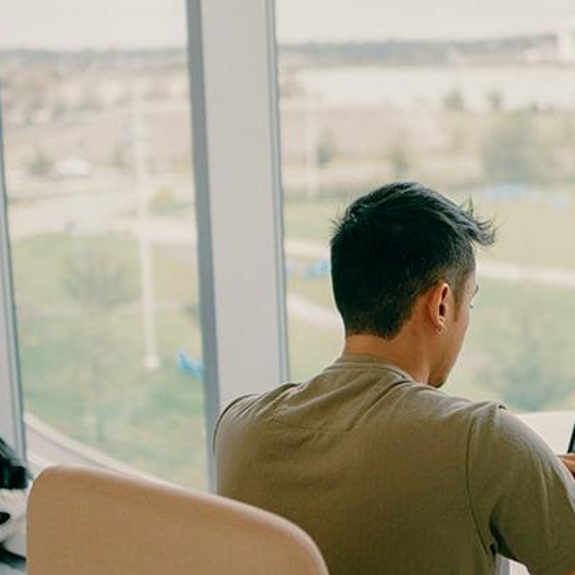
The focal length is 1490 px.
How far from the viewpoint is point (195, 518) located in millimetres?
1625

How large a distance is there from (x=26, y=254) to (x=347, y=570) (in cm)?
292

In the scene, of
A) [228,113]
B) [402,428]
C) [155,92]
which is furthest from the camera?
[155,92]

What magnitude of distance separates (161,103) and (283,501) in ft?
8.36

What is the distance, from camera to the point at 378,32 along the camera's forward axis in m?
3.78

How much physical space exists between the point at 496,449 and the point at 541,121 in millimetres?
1995

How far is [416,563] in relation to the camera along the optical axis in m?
1.80

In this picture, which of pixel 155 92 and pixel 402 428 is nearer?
pixel 402 428

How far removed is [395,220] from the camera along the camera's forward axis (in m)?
1.95

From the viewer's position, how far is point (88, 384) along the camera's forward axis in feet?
15.3

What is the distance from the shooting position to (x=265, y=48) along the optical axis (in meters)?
3.62

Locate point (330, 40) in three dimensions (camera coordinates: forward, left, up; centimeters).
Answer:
(374, -10, 61)

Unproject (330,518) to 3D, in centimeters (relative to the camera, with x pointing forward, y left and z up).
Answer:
(183, -5, -28)

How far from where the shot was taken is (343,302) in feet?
6.46

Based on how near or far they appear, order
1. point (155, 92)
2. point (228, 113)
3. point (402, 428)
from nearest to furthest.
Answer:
point (402, 428) → point (228, 113) → point (155, 92)

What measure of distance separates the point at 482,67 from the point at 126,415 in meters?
1.60

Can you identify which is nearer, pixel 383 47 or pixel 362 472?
pixel 362 472

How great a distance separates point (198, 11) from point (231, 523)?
2.08 metres

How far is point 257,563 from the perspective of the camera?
1585mm

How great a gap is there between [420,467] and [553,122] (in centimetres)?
196

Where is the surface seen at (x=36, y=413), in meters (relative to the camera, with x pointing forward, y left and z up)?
(4.62, 0.78, -0.39)

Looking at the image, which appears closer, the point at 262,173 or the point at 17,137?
the point at 262,173

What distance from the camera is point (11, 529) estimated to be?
4.19 m
